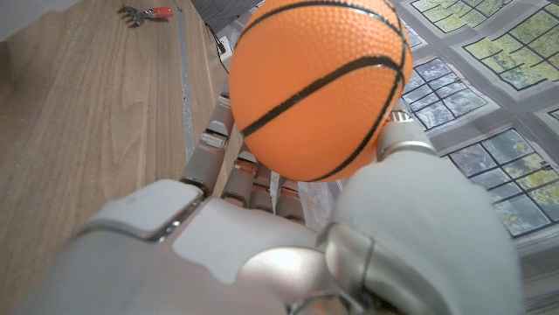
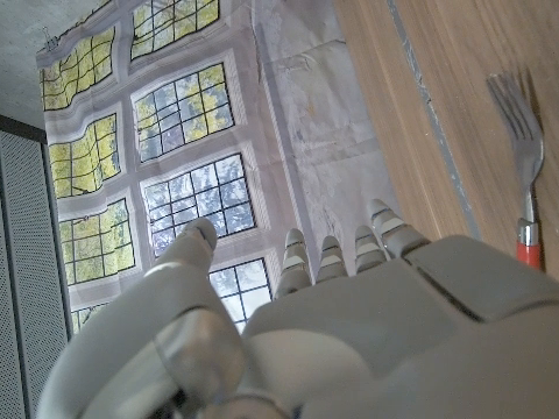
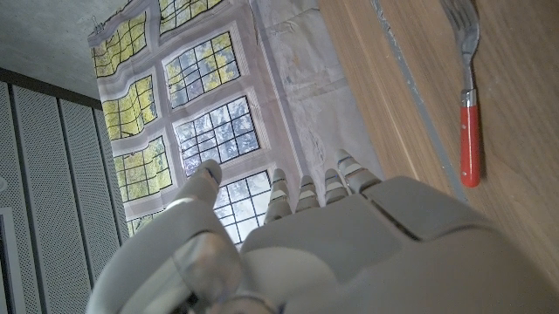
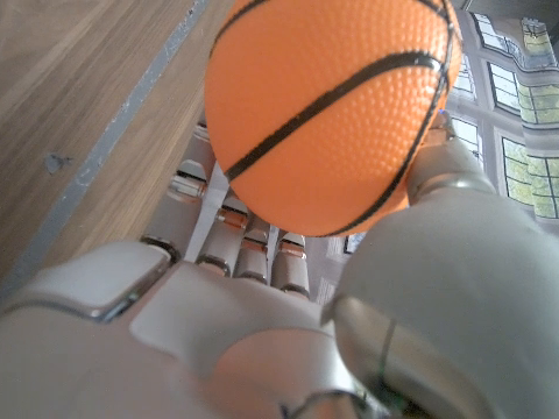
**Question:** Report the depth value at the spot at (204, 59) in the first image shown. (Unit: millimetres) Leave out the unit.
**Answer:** 562

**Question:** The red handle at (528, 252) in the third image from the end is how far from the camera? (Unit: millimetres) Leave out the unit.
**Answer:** 176

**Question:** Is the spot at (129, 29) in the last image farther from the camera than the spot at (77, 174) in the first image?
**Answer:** yep

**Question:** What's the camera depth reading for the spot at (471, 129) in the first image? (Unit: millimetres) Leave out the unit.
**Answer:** 421

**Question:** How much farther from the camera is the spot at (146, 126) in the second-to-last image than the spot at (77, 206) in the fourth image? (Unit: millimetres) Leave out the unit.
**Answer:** 478

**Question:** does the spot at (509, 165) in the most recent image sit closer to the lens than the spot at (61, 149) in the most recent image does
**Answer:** nope

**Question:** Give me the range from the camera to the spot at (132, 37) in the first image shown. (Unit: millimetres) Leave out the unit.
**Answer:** 287

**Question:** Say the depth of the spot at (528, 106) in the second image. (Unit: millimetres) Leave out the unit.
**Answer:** 150

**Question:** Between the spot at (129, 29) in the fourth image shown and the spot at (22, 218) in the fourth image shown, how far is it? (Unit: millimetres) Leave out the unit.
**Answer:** 184

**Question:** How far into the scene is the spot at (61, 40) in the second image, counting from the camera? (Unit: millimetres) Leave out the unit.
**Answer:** 878

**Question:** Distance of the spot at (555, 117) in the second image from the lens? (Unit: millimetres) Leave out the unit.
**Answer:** 139

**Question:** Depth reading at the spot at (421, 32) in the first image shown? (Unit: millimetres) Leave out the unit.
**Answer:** 554

